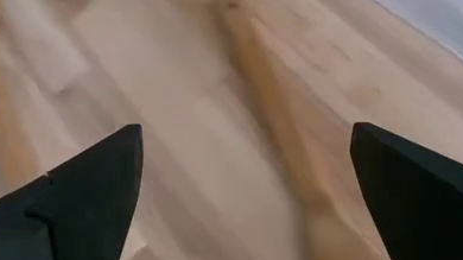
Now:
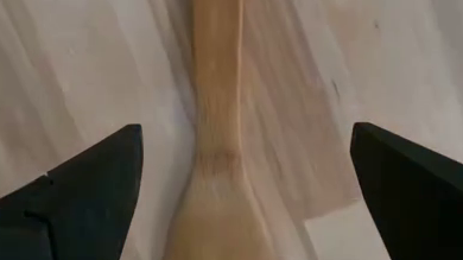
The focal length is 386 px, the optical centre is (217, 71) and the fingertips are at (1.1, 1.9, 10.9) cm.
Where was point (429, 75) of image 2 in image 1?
[424, 103]
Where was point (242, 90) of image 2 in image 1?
[314, 156]
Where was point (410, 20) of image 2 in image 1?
[393, 79]
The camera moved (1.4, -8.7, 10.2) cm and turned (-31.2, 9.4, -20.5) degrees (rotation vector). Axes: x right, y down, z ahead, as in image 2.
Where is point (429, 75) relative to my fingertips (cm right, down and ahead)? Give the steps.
In image 1: (424, 103)
Lens distortion: small
Corrected for the turn = (424, 103) rotated by (31.2, -9.4, 20.5) degrees = (372, -48)
Disparity in y = -48 - 75 = -123 px
Pixels from centre = -48 - 71 = -119 px
Depth = (focal length × move down - pixels from centre × move ahead) / disparity = (386 × (-8.7) - (-119) × 10.2) / (-123) = (-3358.2 - (-1213.8)) / (-123) = -2144.4 / (-123) = 17.4 cm
Right of the camera = (x - centre x) × depth / focal length = (429 - 217) × 17.4 / 386 = 9.6 cm
Down from the camera = (y - centre y) × depth / focal length = (75 - 71) × 17.4 / 386 = 0.2 cm
From the fingertips = (right, down, depth) - fingertips = (9.6, 0.2, 17.4) - (1.1, 1.9, 10.9) = (8.5, -1.7, 6.5) cm
Is that point where the fingertips would close? no
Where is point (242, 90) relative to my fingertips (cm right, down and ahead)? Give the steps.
In image 1: (314, 156)
Lens distortion: small
Corrected for the turn = (314, 156) rotated by (31.2, -9.4, 20.5) degrees = (252, -38)
Disparity in y = -38 - 90 = -128 px
Pixels from centre = -38 - 71 = -109 px
Depth = (focal length × move down - pixels from centre × move ahead) / disparity = (386 × (-8.7) - (-109) × 10.2) / (-128) = (-3358.2 - (-1111.8)) / (-128) = -2246.4 / (-128) = 17.6 cm
Right of the camera = (x - centre x) × depth / focal length = (242 - 217) × 17.6 / 386 = 1.1 cm
Down from the camera = (y - centre y) × depth / focal length = (90 - 71) × 17.6 / 386 = 0.9 cm
From the fingertips = (right, down, depth) - fingertips = (1.1, 0.9, 17.6) - (1.1, 1.9, 10.9) = (0.0, -1.0, 6.7) cm
Is that point where the fingertips would close? no
